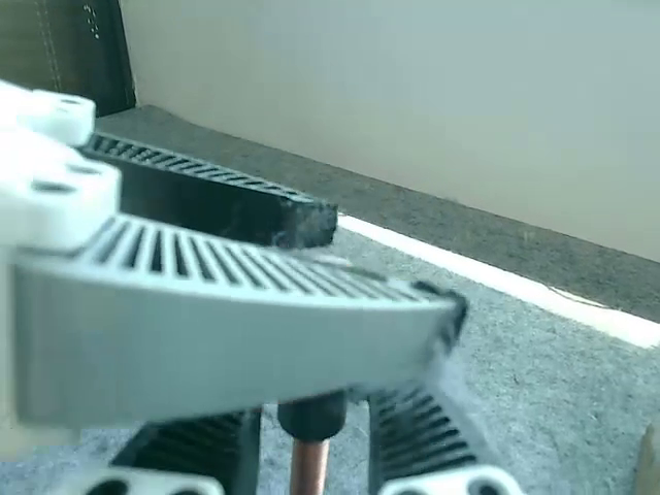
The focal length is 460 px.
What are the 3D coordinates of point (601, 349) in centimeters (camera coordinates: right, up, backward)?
(17.6, -6.9, -31.7)

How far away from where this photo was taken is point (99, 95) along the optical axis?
702 mm

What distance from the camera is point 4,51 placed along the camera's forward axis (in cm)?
59.7

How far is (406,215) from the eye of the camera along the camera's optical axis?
1.541 feet

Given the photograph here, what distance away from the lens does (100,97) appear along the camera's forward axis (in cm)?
70.5

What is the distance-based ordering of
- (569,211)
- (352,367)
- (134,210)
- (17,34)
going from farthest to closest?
(17,34), (569,211), (134,210), (352,367)

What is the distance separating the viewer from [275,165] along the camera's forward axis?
562 mm

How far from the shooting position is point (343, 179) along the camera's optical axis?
0.536 metres

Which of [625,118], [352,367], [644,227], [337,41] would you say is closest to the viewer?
[352,367]

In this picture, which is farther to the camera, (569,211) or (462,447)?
(569,211)

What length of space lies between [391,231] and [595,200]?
187mm

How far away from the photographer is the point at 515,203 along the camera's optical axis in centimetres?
46.8

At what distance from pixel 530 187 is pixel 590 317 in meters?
0.154

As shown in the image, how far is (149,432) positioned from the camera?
0.084 metres

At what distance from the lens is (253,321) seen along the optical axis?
62 millimetres

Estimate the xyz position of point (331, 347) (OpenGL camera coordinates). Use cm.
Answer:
(-0.2, -1.4, -6.8)

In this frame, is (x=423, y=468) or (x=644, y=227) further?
(x=644, y=227)

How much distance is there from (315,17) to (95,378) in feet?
1.710

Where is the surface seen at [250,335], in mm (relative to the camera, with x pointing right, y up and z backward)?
(-12, -12, -62)

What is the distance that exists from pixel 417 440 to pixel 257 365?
0.040 meters

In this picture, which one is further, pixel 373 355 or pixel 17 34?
pixel 17 34

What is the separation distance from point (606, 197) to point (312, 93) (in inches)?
13.01

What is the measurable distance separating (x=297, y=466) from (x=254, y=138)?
0.558 metres
